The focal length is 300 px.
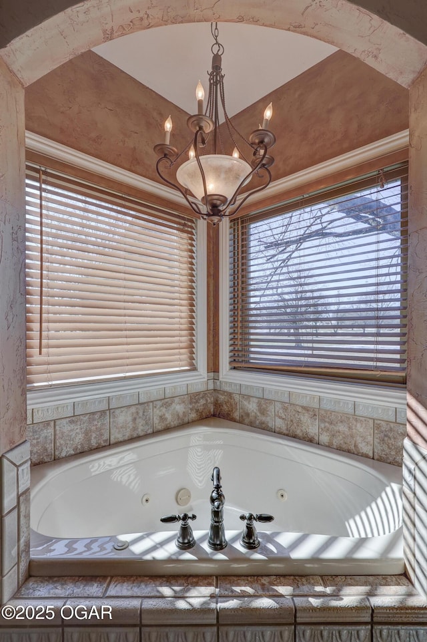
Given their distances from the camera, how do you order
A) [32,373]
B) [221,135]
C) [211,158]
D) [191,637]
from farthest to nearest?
[221,135] > [32,373] > [211,158] > [191,637]

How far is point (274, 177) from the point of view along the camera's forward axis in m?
1.94

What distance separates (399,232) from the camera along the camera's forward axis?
1453mm

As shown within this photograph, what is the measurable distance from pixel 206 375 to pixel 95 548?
1.40 m

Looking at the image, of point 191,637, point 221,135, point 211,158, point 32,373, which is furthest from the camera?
point 221,135

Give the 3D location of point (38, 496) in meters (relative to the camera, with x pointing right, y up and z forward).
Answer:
(-0.74, -0.73, 1.26)

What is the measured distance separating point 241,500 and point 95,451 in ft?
3.04

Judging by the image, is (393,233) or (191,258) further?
(191,258)

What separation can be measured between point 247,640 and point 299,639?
128mm

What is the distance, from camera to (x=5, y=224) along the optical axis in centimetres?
79

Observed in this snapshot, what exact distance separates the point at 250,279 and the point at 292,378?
2.43 feet

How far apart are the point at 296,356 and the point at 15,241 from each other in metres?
1.53

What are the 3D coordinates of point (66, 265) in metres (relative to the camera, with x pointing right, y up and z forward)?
(-0.76, 0.28, 1.55)

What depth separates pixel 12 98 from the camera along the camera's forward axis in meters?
0.82

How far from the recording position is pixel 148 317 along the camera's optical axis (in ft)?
6.38

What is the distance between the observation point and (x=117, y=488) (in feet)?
5.20

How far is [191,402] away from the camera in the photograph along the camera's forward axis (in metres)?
2.14

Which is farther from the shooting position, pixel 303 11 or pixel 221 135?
pixel 221 135

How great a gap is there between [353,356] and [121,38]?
213cm

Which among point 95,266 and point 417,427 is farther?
point 95,266

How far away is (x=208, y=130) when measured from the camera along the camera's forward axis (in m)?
1.11

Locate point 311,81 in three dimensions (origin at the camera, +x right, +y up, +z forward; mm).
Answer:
(582, 1426, 1794)

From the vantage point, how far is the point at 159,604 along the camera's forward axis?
2.45ft
